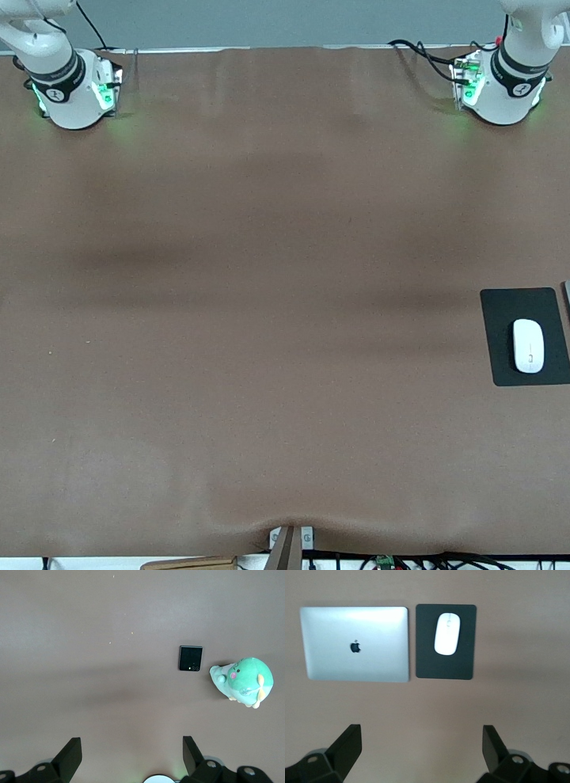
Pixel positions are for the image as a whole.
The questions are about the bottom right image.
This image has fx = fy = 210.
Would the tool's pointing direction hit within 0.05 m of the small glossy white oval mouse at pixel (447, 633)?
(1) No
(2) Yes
1
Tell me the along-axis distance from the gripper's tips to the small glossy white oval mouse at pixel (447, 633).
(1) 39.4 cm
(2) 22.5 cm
1
